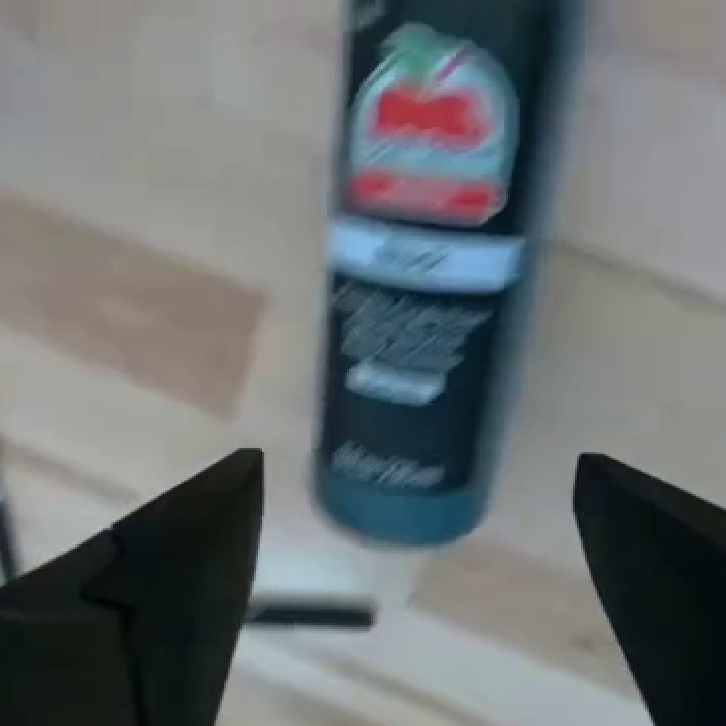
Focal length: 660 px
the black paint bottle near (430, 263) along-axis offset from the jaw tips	1.3 inches
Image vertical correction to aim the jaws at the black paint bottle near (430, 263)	up
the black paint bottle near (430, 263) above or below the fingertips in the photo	above
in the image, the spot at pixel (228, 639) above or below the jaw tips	below
